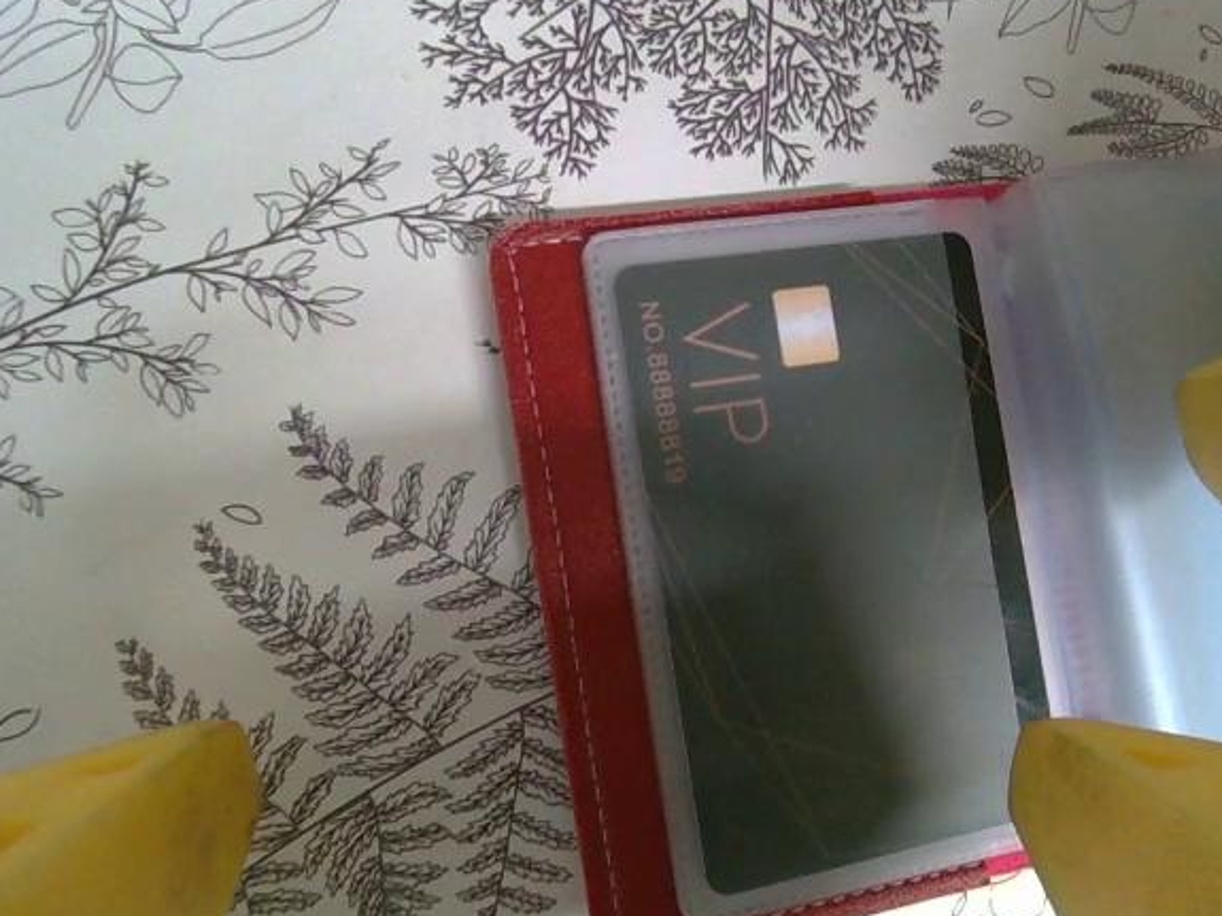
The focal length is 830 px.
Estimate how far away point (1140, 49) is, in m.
0.139
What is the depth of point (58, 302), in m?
0.111
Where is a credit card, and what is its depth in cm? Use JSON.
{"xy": [851, 638], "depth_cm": 11.5}
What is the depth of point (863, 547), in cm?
11.6
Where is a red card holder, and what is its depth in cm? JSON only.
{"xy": [536, 258], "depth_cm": 11.4}
